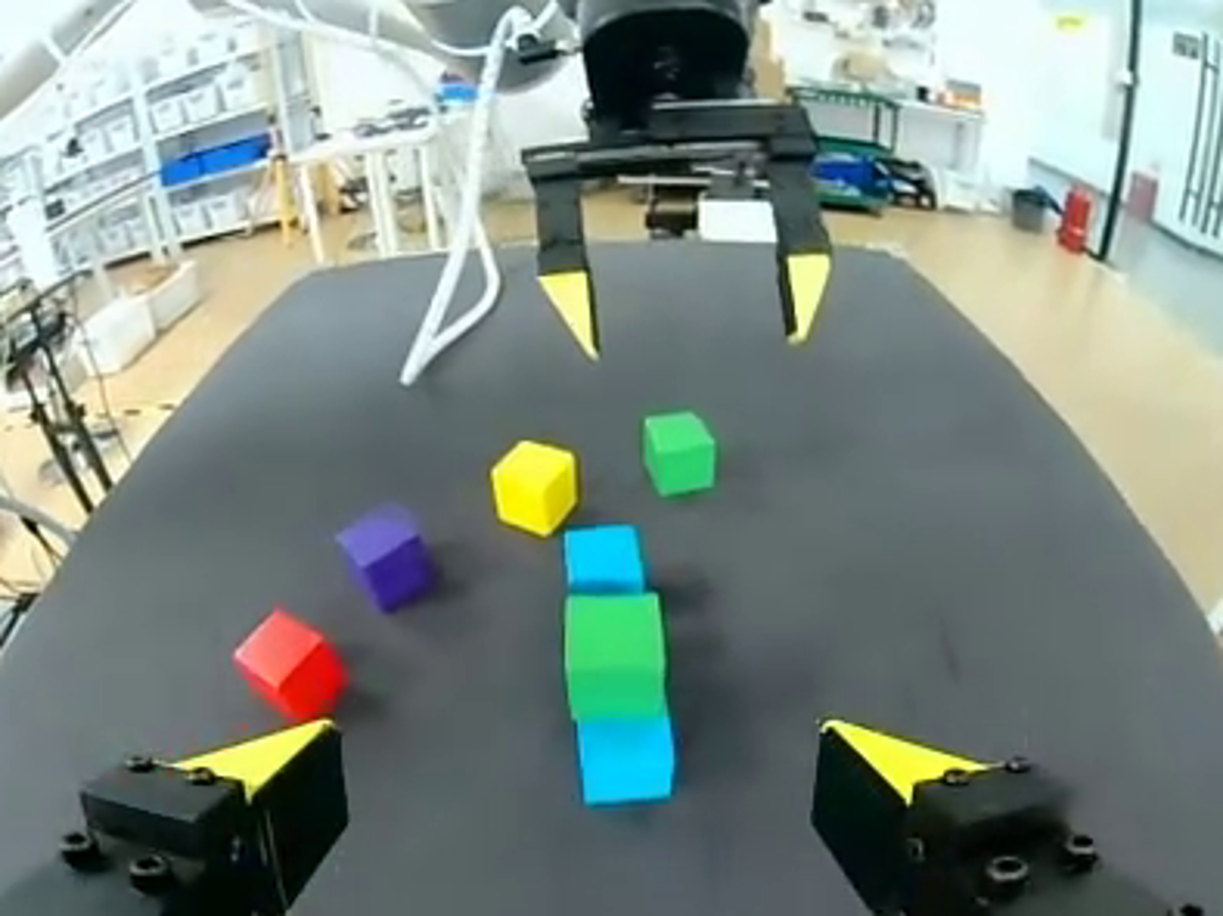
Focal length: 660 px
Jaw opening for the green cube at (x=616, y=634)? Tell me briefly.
About 3.0 cm, judging by the image.

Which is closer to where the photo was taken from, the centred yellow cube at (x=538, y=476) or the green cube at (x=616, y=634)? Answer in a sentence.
The green cube sits closer.

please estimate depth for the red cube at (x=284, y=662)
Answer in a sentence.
It's roughly 22.6 cm from the lens.

